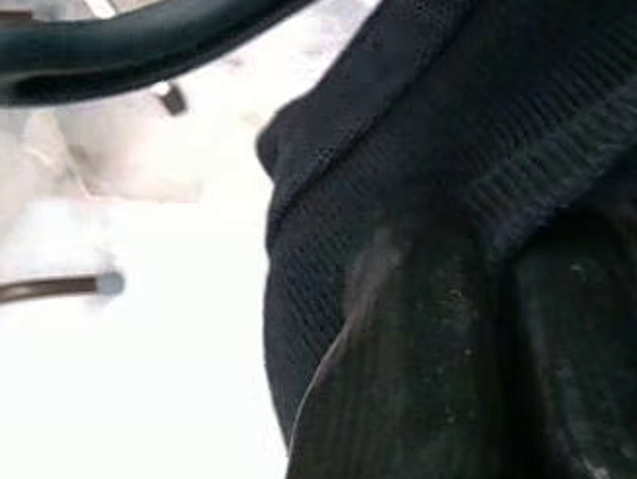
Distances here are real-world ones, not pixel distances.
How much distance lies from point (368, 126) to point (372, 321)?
0.042 m

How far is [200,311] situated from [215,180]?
153mm

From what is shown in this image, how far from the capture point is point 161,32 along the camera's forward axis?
3.17 inches

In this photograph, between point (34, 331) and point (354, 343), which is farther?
point (34, 331)

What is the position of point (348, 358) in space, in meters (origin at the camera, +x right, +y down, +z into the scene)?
(0.003, 0.010, 0.065)

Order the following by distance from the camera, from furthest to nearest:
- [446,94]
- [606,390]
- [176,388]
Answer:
[176,388], [446,94], [606,390]

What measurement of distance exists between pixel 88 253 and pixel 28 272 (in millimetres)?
84

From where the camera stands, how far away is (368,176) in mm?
102

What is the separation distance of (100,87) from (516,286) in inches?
1.78

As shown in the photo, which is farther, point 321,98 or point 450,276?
point 321,98

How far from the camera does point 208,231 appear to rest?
0.912 m

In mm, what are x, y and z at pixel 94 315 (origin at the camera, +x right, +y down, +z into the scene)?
(-247, 84, 932)

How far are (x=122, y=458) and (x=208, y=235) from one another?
9.73 inches

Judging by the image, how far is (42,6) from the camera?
1.167 metres

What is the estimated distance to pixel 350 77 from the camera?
0.355 feet

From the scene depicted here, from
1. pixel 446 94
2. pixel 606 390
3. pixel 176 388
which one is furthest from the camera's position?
pixel 176 388

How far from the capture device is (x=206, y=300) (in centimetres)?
88.5

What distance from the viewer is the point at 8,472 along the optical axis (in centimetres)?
92.1

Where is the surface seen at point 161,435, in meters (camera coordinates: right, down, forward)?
(-0.159, 0.200, 0.861)

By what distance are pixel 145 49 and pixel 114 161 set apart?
3.119 feet

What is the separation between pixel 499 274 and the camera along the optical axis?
0.247 feet

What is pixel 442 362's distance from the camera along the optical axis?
0.061 metres

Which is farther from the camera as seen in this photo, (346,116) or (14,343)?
(14,343)
